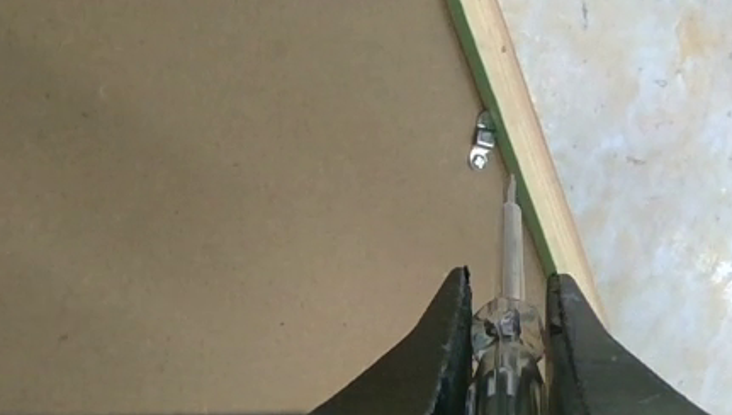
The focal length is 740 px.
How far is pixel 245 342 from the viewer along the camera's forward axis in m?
0.264

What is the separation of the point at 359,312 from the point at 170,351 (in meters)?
0.064

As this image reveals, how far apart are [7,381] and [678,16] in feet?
0.983

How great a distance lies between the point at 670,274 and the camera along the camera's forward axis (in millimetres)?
334

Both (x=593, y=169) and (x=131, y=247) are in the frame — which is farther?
(x=593, y=169)

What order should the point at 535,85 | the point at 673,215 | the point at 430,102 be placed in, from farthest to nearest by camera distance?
the point at 673,215 → the point at 535,85 → the point at 430,102

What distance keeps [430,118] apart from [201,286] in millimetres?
100

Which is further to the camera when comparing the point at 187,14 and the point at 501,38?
the point at 501,38

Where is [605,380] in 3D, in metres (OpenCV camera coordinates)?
(0.029, 0.021, 0.087)

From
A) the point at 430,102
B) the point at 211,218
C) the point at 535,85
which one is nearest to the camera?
the point at 211,218

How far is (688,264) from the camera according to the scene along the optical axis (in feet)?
1.107

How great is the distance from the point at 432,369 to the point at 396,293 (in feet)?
0.608

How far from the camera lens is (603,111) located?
314 millimetres

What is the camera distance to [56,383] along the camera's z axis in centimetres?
25.2

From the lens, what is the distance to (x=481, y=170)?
286 mm

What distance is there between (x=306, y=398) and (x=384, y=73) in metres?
0.120

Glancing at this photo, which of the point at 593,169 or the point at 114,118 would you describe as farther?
the point at 593,169

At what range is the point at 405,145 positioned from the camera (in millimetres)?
275

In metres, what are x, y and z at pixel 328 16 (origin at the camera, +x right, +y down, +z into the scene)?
(-0.012, -0.066, 0.261)

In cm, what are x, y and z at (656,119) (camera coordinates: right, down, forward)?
(13.5, -4.1, 32.4)

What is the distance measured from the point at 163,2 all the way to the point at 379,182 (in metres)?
0.091

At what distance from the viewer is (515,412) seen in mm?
104

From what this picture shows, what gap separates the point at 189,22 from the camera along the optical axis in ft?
0.815
